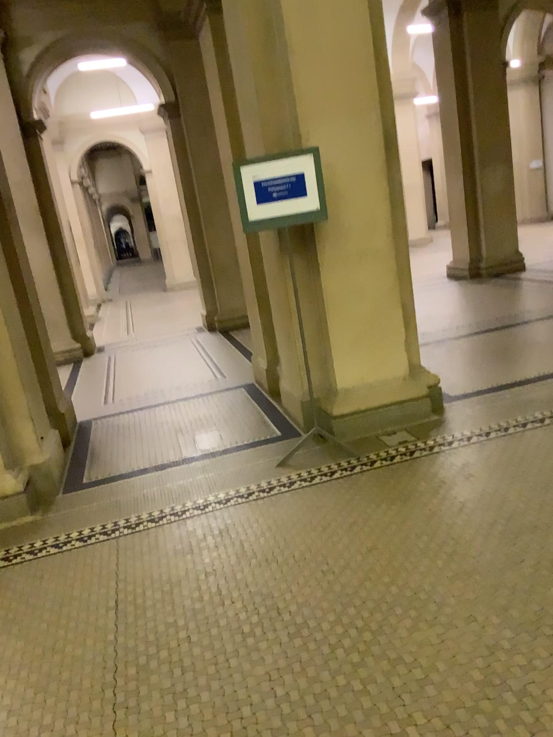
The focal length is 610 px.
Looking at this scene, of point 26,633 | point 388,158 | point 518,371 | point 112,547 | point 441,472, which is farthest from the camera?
point 518,371

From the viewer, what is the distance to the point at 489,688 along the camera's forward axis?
183cm

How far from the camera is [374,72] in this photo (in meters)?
3.83

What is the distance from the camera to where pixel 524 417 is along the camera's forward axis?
12.4ft

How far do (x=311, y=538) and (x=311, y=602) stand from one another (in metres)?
0.48

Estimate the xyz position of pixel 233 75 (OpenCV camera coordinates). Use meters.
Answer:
(-0.27, -1.87, 4.00)

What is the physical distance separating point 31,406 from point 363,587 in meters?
2.50

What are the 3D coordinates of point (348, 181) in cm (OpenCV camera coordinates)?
(45, -110, 375)

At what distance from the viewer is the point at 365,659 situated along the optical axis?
2025mm

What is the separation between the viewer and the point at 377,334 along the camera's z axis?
159 inches

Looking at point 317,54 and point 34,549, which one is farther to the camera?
point 317,54

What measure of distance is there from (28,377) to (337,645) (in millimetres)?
2750

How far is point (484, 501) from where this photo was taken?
2887 millimetres

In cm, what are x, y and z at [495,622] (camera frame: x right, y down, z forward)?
(76, 90, 210)

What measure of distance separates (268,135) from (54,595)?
2936 millimetres

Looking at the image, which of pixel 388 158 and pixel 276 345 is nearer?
pixel 388 158

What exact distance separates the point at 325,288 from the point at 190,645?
2.31 m

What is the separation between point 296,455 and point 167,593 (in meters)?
1.44

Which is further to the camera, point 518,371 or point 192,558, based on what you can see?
point 518,371

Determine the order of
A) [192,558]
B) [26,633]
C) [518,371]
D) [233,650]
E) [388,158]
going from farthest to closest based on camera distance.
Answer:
[518,371] > [388,158] > [192,558] > [26,633] > [233,650]

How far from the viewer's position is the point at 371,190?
12.5 feet

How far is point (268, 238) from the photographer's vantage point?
387 cm

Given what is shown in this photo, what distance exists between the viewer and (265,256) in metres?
4.01
